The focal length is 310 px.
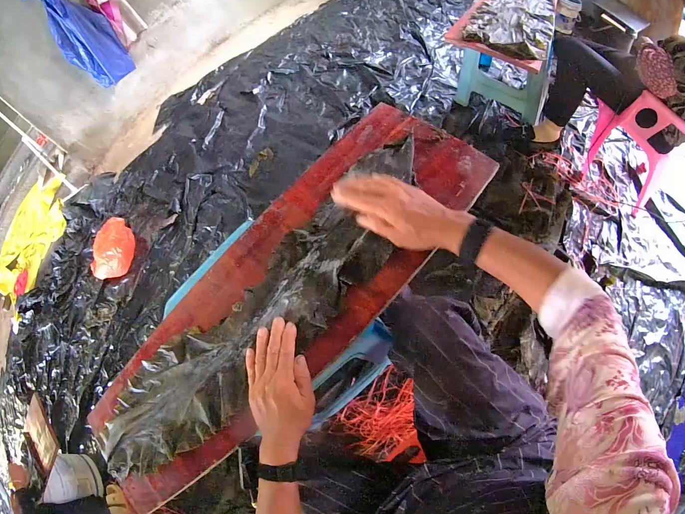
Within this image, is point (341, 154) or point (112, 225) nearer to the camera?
point (341, 154)

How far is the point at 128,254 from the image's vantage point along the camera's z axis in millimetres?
1046

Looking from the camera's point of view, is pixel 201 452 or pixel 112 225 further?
pixel 112 225

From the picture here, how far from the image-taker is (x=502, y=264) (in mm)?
311

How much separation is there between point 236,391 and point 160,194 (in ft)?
3.719

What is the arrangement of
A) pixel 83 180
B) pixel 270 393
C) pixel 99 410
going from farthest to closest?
pixel 83 180, pixel 99 410, pixel 270 393

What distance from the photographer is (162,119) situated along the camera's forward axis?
1444mm

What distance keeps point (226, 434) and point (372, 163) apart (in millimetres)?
470

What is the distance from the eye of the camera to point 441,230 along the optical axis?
35.9 cm

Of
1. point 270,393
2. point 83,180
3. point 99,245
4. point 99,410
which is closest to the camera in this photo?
point 270,393

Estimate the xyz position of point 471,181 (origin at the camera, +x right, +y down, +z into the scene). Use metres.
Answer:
(0.203, -0.117, 0.440)

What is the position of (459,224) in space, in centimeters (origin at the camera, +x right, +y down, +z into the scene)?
(14.2, -3.9, 35.1)

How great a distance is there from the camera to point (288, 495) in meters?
0.293

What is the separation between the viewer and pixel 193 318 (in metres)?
0.447

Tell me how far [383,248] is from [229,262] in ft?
0.794

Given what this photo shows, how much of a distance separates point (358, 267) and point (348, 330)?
0.282 feet

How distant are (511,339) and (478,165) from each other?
532 mm

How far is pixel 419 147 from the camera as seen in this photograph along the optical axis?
478 millimetres

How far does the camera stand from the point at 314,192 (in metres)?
0.484

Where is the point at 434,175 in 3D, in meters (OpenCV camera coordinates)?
(0.146, -0.125, 0.454)

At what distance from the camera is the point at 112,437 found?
1.214 feet

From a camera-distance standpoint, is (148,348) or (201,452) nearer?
(201,452)

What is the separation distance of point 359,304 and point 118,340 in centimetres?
108.2
